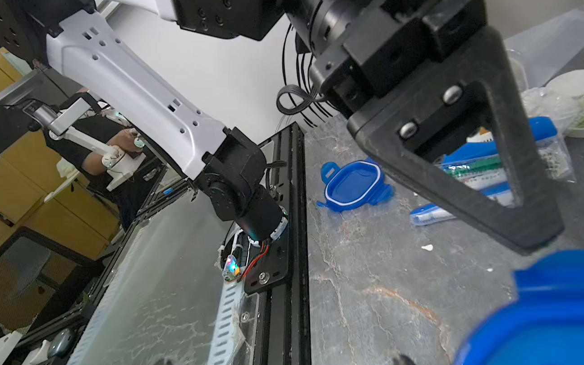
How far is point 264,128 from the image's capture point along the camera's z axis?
72.6cm

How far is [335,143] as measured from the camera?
542mm

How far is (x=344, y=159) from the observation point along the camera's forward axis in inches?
19.40

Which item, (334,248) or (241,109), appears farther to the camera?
(241,109)

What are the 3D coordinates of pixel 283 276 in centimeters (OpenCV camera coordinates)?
(-1.1, 10.8, 36.7)

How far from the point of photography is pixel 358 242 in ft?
1.16

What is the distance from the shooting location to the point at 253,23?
7.94 inches

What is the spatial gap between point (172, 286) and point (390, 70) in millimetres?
504

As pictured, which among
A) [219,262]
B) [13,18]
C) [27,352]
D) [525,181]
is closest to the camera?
[525,181]

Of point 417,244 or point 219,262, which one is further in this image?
point 219,262

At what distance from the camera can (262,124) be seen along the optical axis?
720 millimetres

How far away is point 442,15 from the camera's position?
0.12m

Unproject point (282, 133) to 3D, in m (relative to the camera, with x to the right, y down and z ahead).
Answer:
(-0.024, -0.102, 0.697)

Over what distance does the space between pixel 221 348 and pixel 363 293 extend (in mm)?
183

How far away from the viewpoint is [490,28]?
0.12 metres

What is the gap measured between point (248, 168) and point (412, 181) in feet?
0.91

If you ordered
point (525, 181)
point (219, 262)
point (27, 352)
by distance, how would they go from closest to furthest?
point (525, 181)
point (219, 262)
point (27, 352)

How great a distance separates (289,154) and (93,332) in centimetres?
49.9

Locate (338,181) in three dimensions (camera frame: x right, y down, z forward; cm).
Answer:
(6.8, -0.1, 45.0)

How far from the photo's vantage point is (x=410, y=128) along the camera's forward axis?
0.13m

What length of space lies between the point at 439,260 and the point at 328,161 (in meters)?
0.26

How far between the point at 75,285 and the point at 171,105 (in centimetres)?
137.0
